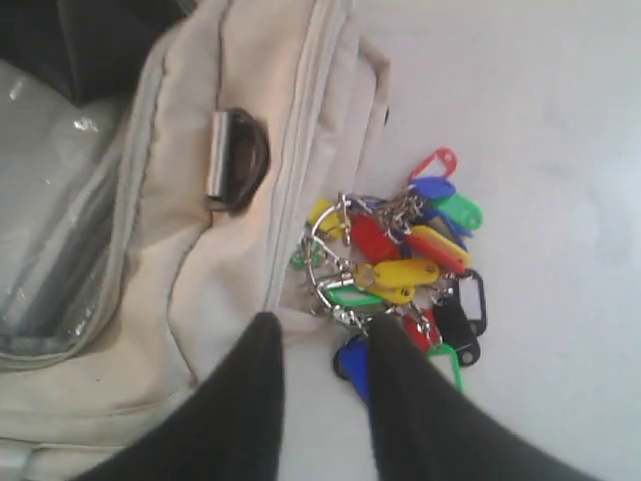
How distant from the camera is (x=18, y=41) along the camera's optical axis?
0.33 metres

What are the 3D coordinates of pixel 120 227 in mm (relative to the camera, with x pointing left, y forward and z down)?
(92, 230, 3)

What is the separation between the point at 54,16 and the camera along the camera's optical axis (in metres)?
0.32

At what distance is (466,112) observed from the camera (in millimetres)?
405

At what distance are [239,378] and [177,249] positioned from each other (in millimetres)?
148

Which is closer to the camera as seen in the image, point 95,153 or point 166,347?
point 166,347

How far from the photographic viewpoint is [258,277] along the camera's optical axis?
0.21m

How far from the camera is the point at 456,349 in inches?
13.46

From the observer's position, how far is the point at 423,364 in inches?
3.59

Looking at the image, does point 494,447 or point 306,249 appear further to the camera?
point 306,249

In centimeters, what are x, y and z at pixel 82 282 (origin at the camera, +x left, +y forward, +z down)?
(14.8, 31.0, 3.8)

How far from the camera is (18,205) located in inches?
12.65

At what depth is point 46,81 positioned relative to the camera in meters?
0.33

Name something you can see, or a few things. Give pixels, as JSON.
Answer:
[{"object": "black D-ring", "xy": [239, 159]}]

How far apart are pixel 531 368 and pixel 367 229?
149mm

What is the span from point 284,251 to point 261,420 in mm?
138

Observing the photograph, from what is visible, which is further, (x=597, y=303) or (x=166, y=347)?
(x=597, y=303)

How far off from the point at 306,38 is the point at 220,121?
0.175 ft
